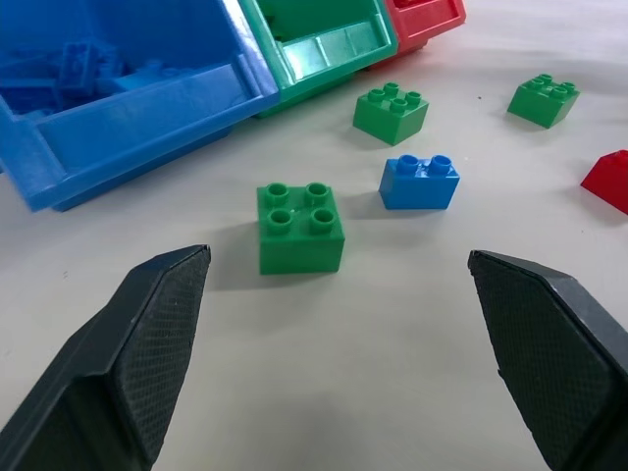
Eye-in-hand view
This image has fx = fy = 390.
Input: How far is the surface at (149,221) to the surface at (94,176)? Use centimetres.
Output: I'd say 3.2 cm.
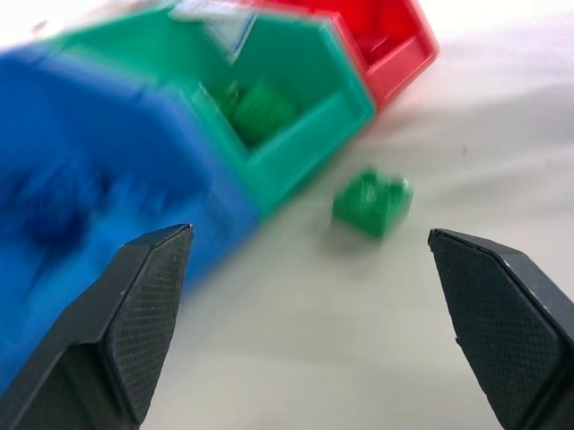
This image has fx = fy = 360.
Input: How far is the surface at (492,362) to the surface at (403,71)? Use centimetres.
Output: I'd say 25.5 cm.
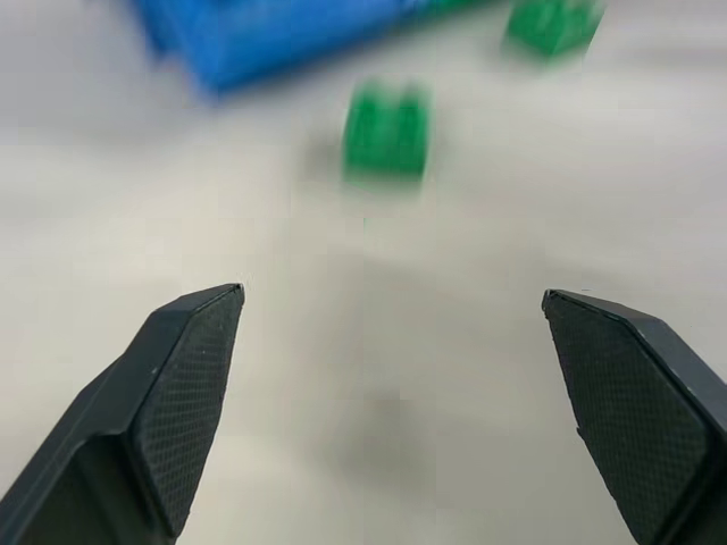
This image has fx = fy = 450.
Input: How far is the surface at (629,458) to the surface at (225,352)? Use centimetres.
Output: I'd say 7.4 cm.
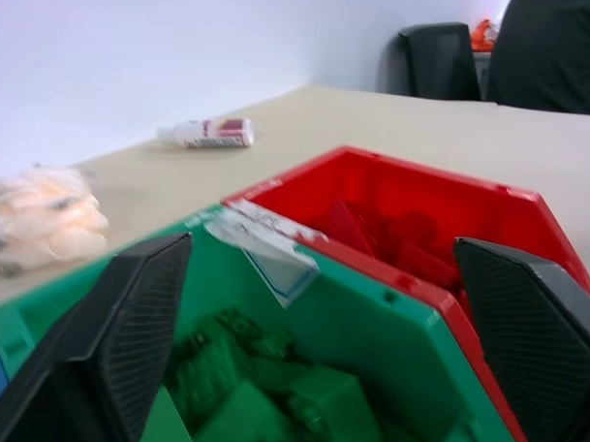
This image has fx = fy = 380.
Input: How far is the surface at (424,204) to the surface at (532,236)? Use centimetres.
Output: I'd say 7.2 cm.
